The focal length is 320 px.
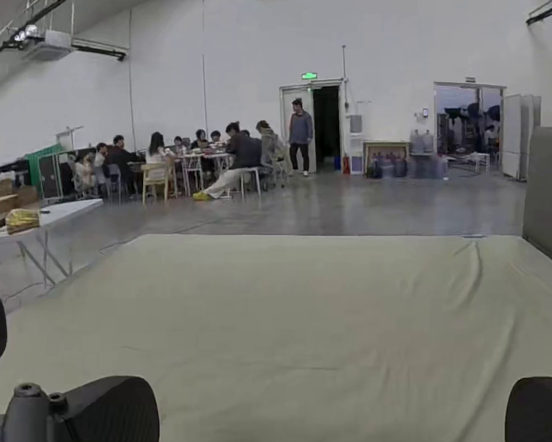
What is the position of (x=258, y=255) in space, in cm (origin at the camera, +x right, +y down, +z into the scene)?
(-7.4, 13.9, 128.1)

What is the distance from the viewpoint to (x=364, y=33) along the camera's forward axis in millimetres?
6003

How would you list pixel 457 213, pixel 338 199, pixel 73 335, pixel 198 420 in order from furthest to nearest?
pixel 338 199 > pixel 457 213 > pixel 73 335 > pixel 198 420

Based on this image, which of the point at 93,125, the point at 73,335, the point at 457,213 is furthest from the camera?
the point at 93,125

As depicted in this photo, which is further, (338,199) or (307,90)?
(307,90)

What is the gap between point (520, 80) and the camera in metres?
5.16

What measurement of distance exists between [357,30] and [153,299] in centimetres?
706.2

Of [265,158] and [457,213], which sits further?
[265,158]

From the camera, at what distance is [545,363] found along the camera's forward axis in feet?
1.48

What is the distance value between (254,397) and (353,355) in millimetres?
234

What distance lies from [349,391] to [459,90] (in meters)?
7.50

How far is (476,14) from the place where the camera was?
199.65 inches

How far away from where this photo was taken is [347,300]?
0.86 metres

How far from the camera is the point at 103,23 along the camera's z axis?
763.0 cm

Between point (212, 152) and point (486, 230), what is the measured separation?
4303mm

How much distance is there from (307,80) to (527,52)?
17.159ft

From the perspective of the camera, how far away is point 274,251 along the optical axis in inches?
52.01

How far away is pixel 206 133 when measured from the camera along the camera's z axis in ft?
25.13

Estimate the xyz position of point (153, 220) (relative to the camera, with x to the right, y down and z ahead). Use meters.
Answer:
(-1.743, -0.013, 4.300)

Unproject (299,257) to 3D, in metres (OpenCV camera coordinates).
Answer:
(0.091, 0.142, 1.220)

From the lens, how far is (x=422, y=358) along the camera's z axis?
0.58m

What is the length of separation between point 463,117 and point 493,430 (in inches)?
298.60
